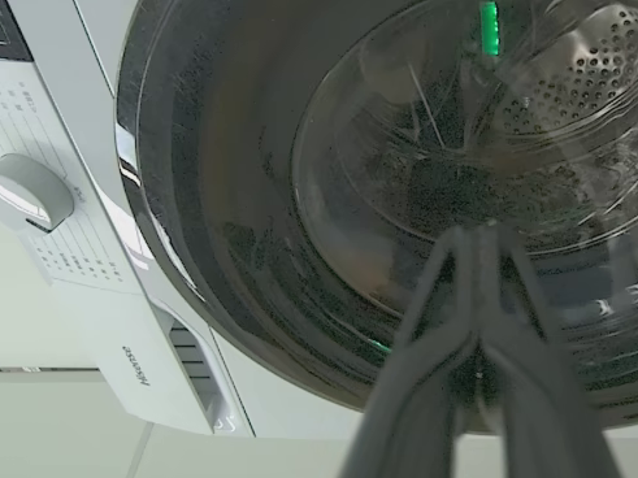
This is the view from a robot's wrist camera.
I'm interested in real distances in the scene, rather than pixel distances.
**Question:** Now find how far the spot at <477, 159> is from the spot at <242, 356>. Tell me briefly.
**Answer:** Best guess: 25.9cm.

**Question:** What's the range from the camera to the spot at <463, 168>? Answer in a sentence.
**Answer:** It's 44.3cm away.

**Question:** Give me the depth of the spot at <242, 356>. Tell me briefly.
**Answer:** Around 56.1cm.

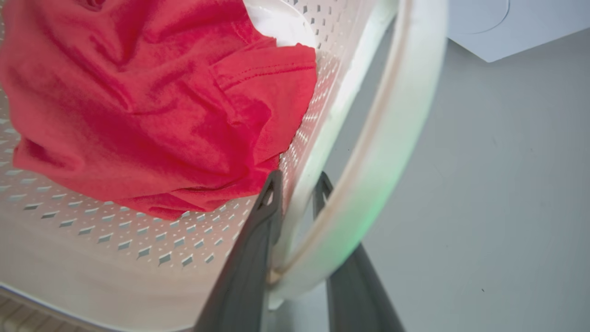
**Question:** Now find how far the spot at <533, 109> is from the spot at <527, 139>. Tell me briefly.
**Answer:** Best guess: 5.2cm.

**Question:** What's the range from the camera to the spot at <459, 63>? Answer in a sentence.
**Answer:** It's 36.1cm away.

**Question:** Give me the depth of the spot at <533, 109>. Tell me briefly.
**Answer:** Around 36.8cm.

